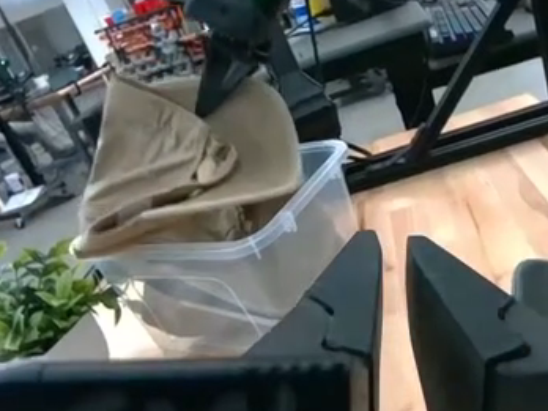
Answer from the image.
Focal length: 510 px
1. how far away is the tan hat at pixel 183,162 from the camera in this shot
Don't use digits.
four hundred eighty-four millimetres
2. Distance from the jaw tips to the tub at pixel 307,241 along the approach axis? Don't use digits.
three hundred forty-nine millimetres
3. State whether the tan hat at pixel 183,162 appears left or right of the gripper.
left
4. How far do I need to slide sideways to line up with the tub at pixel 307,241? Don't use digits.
fifty-four millimetres to the left
